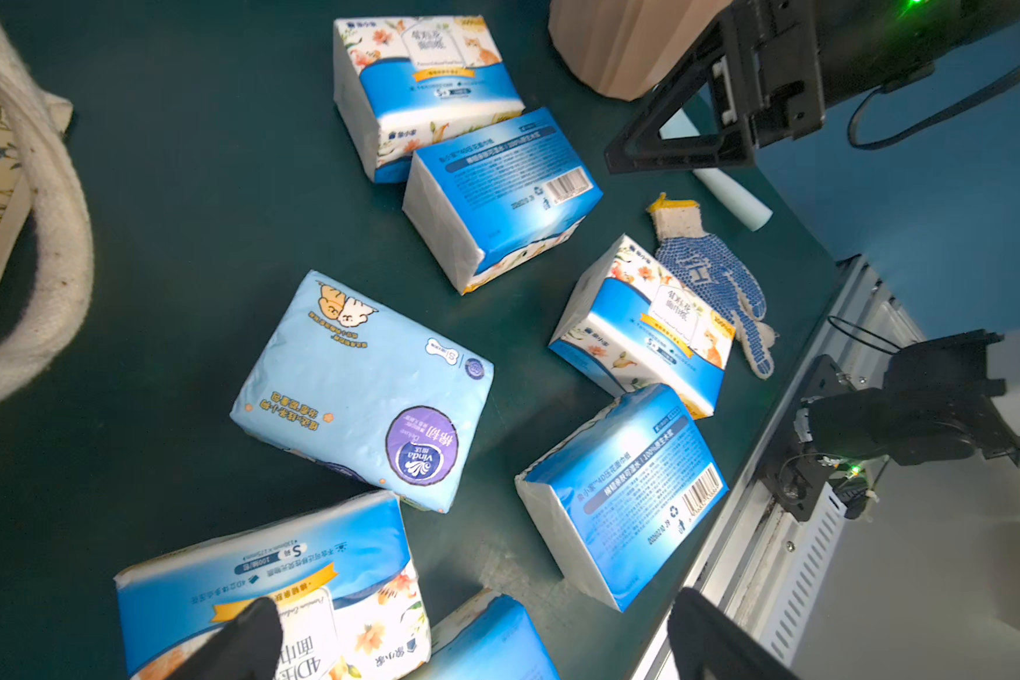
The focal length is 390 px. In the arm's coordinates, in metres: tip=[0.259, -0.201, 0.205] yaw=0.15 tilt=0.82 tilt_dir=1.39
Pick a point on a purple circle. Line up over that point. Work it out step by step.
Purple circle: pixel (423, 445)
Going straight down, the gripper lands at: (398, 539)
Gap right in the image ≈ 0.013 m
Gap up in the image ≈ 0.049 m
Image right, in the arm's axes = (cos(yaw), sin(yaw)) = (cos(0.15), sin(0.15)) = (0.989, 0.149)
Image up, in the arm's axes = (-sin(yaw), cos(yaw)) = (-0.149, 0.989)
Move = gap right · image right + gap up · image up = 0.013 · (0.989, 0.149) + 0.049 · (-0.149, 0.989) = (0.006, 0.050) m
Target = tip + move = (0.259, -0.201) + (0.006, 0.050) = (0.265, -0.151) m
Length of the move = √(0.006² + 0.050²) = 0.050 m
Lined up to begin with (within 0.02 m)? 0.050 ≥ 0.02, so no
